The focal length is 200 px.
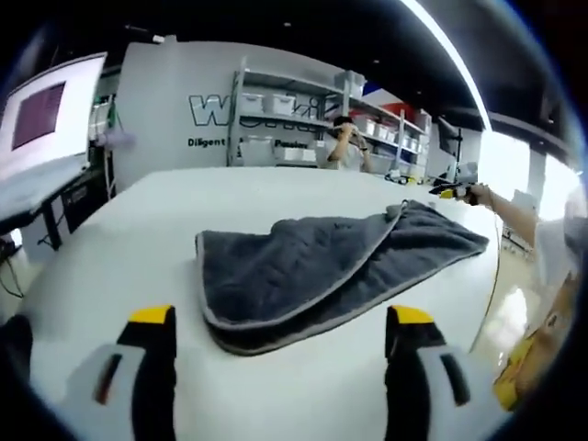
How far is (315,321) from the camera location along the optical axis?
0.494 feet

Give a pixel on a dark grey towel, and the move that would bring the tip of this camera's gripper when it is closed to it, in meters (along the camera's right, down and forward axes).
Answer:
(322, 262), offset (0.038, -0.004, 0.084)

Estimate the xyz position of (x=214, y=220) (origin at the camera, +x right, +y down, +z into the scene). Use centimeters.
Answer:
(-14.1, 0.1, 34.6)

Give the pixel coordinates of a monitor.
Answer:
[42, 119]

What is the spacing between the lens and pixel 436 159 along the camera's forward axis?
4159mm

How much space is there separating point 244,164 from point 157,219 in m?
1.221

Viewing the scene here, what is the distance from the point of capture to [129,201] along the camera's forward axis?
41.6cm

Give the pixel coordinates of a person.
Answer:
[344, 147]

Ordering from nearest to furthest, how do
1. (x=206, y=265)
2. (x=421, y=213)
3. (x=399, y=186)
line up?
1. (x=206, y=265)
2. (x=421, y=213)
3. (x=399, y=186)

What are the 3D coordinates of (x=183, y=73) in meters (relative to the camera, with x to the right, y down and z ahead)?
(-1.430, -1.969, 1.731)

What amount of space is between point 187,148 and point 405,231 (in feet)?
8.832

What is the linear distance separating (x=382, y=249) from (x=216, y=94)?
110.16 inches

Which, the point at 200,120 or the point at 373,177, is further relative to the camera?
the point at 200,120

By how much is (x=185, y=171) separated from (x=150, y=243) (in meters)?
0.821

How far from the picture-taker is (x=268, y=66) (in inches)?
87.17

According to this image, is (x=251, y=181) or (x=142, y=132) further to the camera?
(x=142, y=132)

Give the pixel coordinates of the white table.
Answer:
[119, 248]

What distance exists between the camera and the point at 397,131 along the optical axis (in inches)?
123.76

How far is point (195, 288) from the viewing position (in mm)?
178

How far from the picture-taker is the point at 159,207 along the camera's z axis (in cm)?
39.3

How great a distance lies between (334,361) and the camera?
0.116 m
